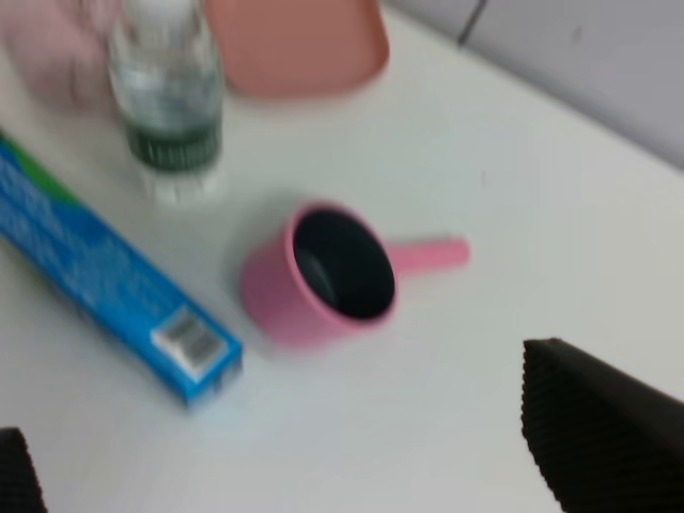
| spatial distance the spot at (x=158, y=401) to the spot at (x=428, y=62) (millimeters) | 299 |
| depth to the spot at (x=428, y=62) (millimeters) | 473 |
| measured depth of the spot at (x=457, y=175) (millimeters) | 437 |
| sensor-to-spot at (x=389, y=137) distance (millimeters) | 446 |
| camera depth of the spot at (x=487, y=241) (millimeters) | 422 |
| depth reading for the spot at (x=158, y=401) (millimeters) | 363 |
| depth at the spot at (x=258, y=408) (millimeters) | 367 |
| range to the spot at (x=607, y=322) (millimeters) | 409 |
